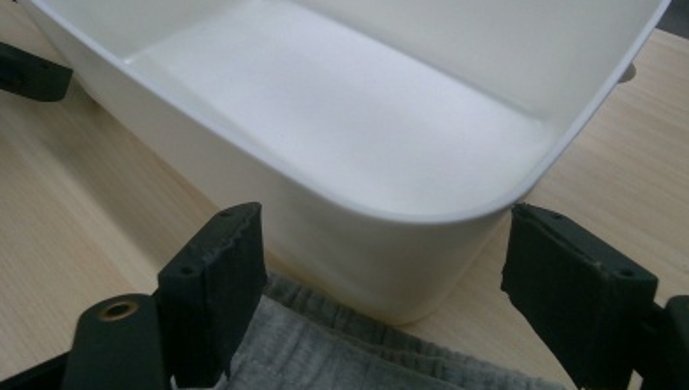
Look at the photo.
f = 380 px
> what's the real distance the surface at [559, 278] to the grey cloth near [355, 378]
4 inches
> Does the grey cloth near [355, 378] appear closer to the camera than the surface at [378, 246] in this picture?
nope
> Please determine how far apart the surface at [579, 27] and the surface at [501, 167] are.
3 inches
